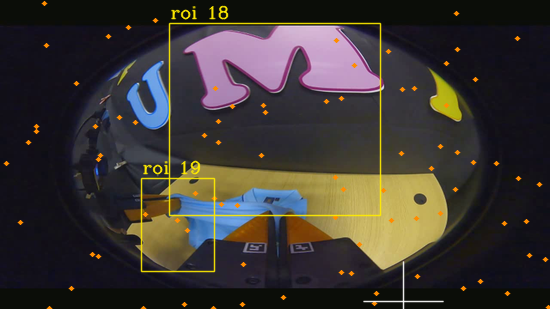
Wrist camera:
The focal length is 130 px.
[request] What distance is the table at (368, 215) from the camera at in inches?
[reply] 10.1 inches
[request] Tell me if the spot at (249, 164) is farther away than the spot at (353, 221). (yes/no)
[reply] yes
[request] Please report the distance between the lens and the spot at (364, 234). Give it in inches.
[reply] 8.3 inches
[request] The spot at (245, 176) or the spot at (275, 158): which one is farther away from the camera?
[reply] the spot at (245, 176)
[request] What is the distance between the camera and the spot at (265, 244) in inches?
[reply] 2.8 inches
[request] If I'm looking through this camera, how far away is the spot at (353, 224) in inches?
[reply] 10.0 inches
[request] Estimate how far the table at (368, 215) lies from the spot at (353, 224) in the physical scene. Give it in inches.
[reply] 2.4 inches
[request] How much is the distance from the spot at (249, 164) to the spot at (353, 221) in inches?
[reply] 17.0 inches
